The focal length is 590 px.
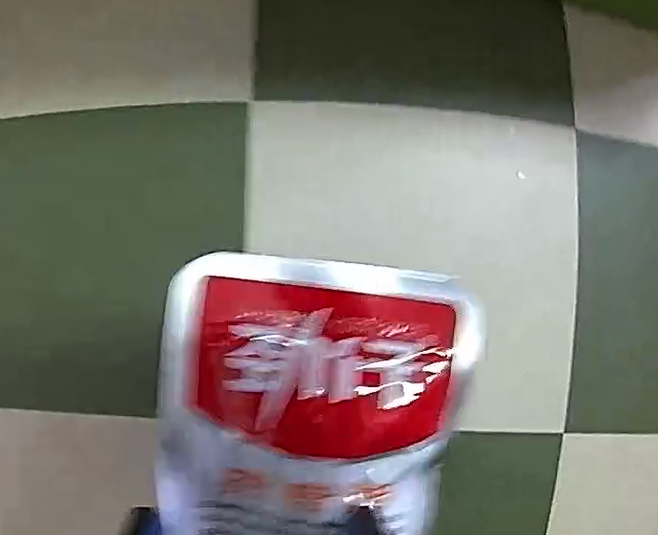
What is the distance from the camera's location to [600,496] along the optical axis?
0.530 ft

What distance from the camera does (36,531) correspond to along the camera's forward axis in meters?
0.152

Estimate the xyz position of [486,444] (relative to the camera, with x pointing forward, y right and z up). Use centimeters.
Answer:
(15.9, 4.7, -4.9)

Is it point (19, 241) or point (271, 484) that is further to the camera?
point (19, 241)

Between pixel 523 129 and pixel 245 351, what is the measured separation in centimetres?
10.3

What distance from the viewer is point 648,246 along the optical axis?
0.163 meters

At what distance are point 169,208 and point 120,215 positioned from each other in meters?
0.014

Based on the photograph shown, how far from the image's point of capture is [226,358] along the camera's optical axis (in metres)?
0.121

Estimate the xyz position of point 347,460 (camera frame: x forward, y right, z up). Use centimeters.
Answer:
(12.2, 0.5, -4.2)

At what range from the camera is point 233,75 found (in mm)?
157

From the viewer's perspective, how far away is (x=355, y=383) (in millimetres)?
123

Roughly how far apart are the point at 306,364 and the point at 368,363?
0.013m

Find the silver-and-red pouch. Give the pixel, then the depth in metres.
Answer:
(304, 475), 0.121 metres

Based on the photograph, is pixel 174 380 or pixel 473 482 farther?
pixel 473 482

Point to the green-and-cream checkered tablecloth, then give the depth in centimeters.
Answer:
(438, 151), 16.0 centimeters

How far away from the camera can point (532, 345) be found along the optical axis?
16.0 cm

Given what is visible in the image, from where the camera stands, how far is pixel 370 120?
15.9cm
